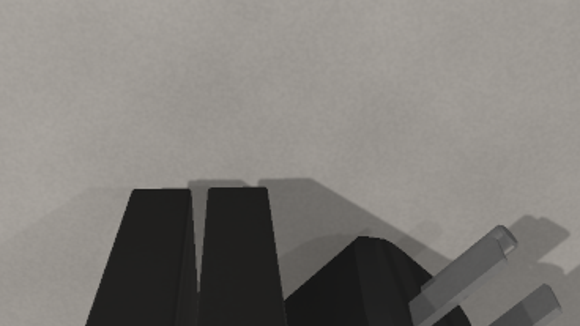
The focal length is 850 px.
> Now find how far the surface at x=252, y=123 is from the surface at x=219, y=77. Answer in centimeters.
1.0
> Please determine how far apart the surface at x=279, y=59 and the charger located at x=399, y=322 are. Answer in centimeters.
4.6
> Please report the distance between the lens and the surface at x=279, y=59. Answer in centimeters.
13.9
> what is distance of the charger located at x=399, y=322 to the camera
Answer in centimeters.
12.9
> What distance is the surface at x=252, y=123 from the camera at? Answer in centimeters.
14.5
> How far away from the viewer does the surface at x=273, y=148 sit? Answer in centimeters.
14.7
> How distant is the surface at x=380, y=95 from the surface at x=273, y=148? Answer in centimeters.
2.1
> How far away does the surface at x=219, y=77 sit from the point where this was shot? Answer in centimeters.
14.1
